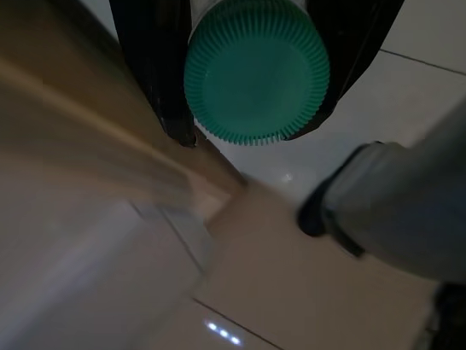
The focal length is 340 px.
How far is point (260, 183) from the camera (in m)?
0.664
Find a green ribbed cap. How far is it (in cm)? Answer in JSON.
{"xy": [257, 68], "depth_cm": 6.9}
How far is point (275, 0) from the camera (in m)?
0.063
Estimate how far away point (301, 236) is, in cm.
63.7
